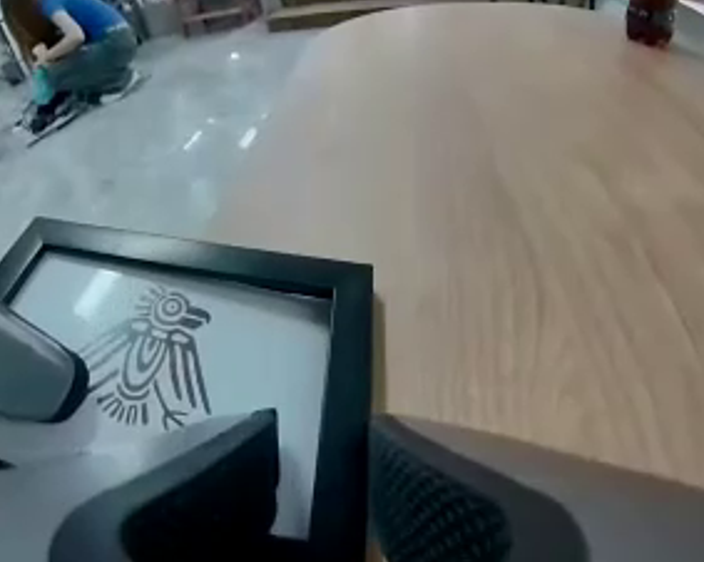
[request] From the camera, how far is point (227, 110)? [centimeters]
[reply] About 164 centimeters.
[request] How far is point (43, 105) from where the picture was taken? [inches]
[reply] About 72 inches.
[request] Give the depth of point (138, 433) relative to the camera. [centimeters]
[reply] About 12 centimeters.
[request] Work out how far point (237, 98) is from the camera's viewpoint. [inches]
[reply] About 67 inches.
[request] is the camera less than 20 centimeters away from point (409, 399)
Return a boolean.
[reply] True
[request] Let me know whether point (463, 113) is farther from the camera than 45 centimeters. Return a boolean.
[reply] False
